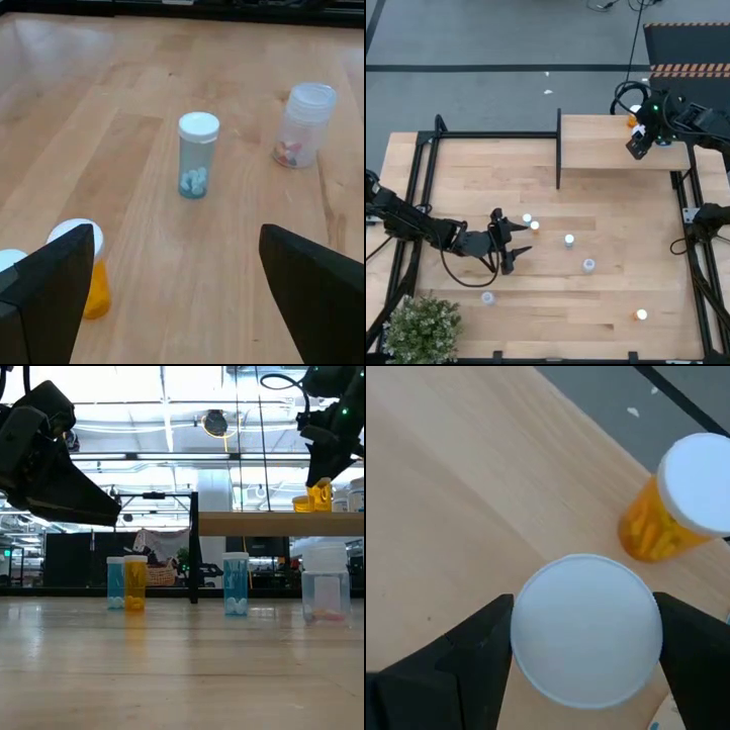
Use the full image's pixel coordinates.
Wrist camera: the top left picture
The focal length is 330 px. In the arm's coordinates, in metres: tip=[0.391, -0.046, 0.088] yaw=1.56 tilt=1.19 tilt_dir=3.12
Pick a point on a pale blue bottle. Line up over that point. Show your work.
Pale blue bottle: at (197, 153)
Going straight down, the gripper lands at: (163, 352)
Gap right in the image ≈ 0.026 m
Gap up in the image ≈ 0.105 m
Image right, in the arm's axes = (cos(yaw), sin(yaw)) = (cos(1.56), sin(1.56)) = (0.011, 1.000)
Image up, in the arm's axes = (-sin(yaw), cos(yaw)) = (-1.000, 0.011)
Move = gap right × image right + gap up × image up = 0.026 × (0.011, 1.000) + 0.105 × (-1.000, 0.011) = (-0.105, 0.027) m
New position = tip + move = (0.391, -0.046) + (-0.105, 0.027) = (0.286, -0.019) m
Distance to move = √((-0.105)² + 0.027²) = 0.108 m
Lined up to begin with (within 0.02 m)? 0.108 ≥ 0.02, so no
